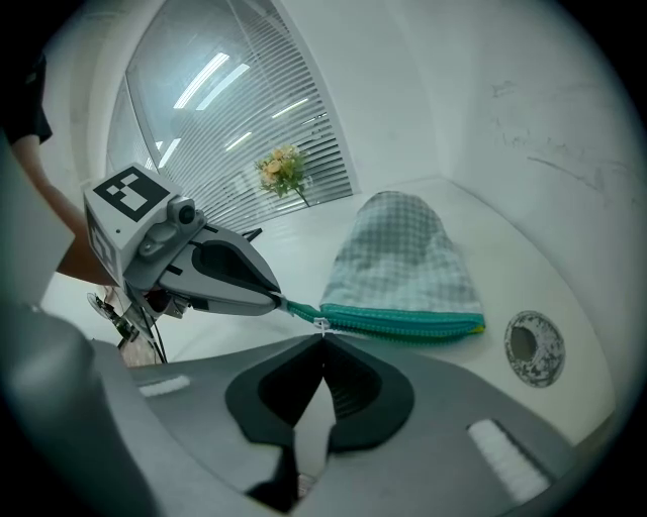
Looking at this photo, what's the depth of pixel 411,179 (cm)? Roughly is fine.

45cm

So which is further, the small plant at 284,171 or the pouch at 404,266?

The small plant

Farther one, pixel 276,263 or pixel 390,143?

Pixel 390,143

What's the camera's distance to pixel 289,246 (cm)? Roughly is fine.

36cm

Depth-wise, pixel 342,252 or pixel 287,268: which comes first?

Pixel 342,252

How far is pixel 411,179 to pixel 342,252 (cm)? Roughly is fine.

46cm

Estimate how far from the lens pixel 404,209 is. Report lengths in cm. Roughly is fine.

17cm

